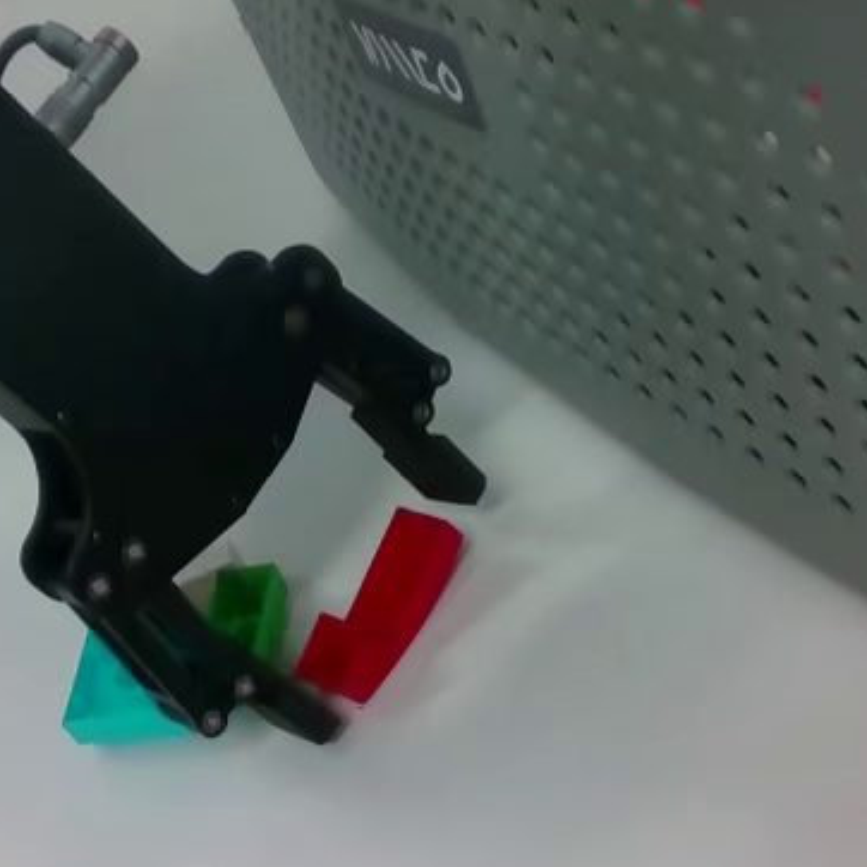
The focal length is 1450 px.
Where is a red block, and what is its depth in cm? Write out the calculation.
Pixel: (350, 655)
Edge pixels: (323, 688), (445, 522)
Size in pixels = sqrt((445 - 323)^2 + (688 - 522)^2) = 206 px
Real size: about 4.8 cm
Depth = focal length * real size / size in pixels = 1450 * 4.8 / 206 = 33.8 cm
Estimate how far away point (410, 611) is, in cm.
33.0
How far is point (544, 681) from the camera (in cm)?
31.2
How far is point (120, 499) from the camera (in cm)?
26.8
